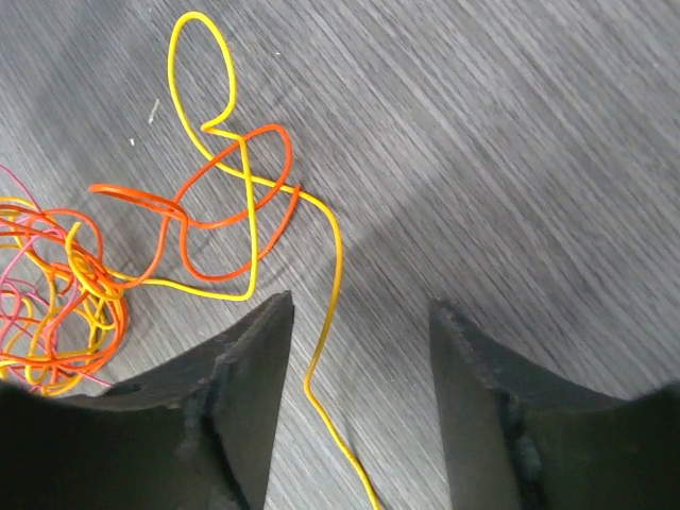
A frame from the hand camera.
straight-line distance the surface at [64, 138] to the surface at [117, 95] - 0.040 m.
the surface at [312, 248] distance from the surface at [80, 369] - 0.139 m.
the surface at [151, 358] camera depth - 0.212 m.
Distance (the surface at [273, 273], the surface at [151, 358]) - 0.080 m.
